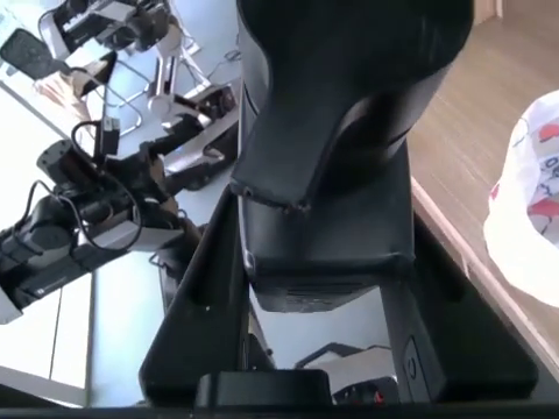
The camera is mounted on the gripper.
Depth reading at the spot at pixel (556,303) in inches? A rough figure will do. It's about 17 inches away.
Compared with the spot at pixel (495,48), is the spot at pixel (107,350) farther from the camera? Yes.
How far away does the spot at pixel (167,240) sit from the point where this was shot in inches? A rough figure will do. Roughly 25 inches.
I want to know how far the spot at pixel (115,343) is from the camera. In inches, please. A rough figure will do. 78 inches or so.
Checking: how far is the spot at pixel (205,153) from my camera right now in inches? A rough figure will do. It's roughly 84 inches from the lens.
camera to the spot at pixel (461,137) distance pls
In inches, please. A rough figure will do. Depth: 25 inches.
